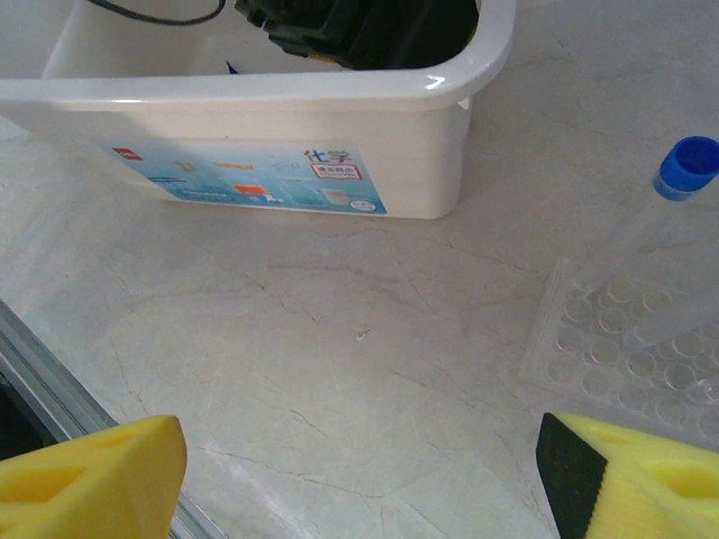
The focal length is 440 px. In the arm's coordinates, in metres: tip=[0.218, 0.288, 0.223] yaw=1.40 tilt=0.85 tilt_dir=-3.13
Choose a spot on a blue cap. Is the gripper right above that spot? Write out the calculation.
Blue cap: at (688, 167)
Spot straight below the gripper: (428, 439)
Error right in the picture ≈ 0.100 m
Error up in the picture ≈ 0.080 m
Picture right, in the arm's axes = (cos(yaw), sin(yaw)) = (cos(1.40), sin(1.40)) = (0.170, 0.985)
Picture up, in the arm's axes = (-sin(yaw), cos(yaw)) = (-0.985, 0.170)
Move = error right · picture right + error up · picture up = 0.100 · (0.170, 0.985) + 0.080 · (-0.985, 0.170) = (-0.062, 0.112) m
New position = tip + move = (0.218, 0.288) + (-0.062, 0.112) = (0.156, 0.400) m
Length of the move = √((-0.062)² + 0.112²) = 0.128 m
Lined up (within 0.02 m)? 0.128 ≥ 0.02, so no
